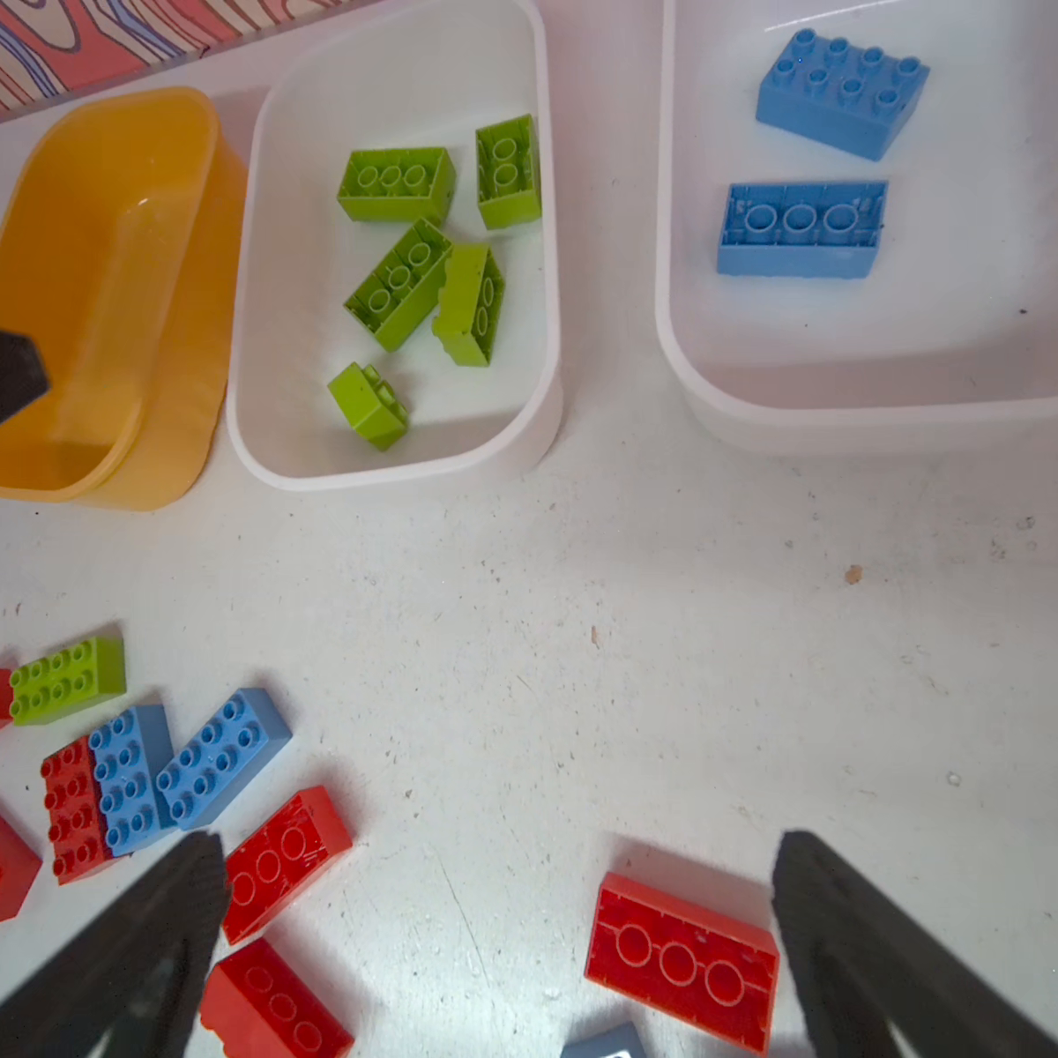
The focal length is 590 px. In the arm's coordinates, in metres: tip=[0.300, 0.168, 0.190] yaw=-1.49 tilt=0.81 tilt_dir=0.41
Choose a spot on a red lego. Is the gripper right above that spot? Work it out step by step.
Red lego: pixel (675, 957)
Spot straight below the gripper: (621, 768)
Offset right in the picture ≈ 0.017 m
Offset up in the picture ≈ -0.060 m
Picture right, in the arm's axes = (cos(yaw), sin(yaw)) = (cos(-1.49), sin(-1.49)) = (0.081, -0.997)
Picture up, in the arm's axes = (-sin(yaw), cos(yaw)) = (0.997, 0.081)
Move = offset right × picture right + offset up × picture up = 0.017 × (0.081, -0.997) + (-0.060) × (0.997, 0.081) = (-0.058, -0.022) m
Goal = tip + move = (0.300, 0.168) + (-0.058, -0.022) = (0.242, 0.146) m
Length of the move = √((-0.058)² + (-0.022)²) = 0.062 m
Lined up (within 0.02 m)? 0.062 ≥ 0.02, so no
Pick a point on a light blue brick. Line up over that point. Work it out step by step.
Light blue brick: pixel (240, 740)
Spot straight below the gripper: (621, 768)
Offset right in the picture ≈ -0.183 m
Offset up in the picture ≈ 0.011 m
Picture right, in the arm's axes = (cos(yaw), sin(yaw)) = (cos(-1.49), sin(-1.49)) = (0.081, -0.997)
Picture up, in the arm's axes = (-sin(yaw), cos(yaw)) = (0.997, 0.081)
Move = offset right × picture right + offset up × picture up = -0.183 × (0.081, -0.997) + 0.011 × (0.997, 0.081) = (-0.004, 0.183) m
Goal = tip + move = (0.300, 0.168) + (-0.004, 0.183) = (0.296, 0.351) m
Length of the move = √((-0.004)² + 0.183²) = 0.183 m
Already lined up (within 0.02 m)? 0.183 ≥ 0.02, so no
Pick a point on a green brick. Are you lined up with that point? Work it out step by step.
Green brick: pixel (76, 677)
Spot straight below the gripper: (621, 768)
Offset right in the picture ≈ -0.297 m
Offset up in the picture ≈ 0.042 m
Picture right, in the arm's axes = (cos(yaw), sin(yaw)) = (cos(-1.49), sin(-1.49)) = (0.081, -0.997)
Picture up, in the arm's axes = (-sin(yaw), cos(yaw)) = (0.997, 0.081)
Move = offset right × picture right + offset up × picture up = -0.297 × (0.081, -0.997) + 0.042 × (0.997, 0.081) = (0.018, 0.300) m
Goal = tip + move = (0.300, 0.168) + (0.018, 0.300) = (0.318, 0.468) m
Length of the move = √(0.018² + 0.300²) = 0.301 m
Lined up (within 0.02 m)? 0.301 ≥ 0.02, so no
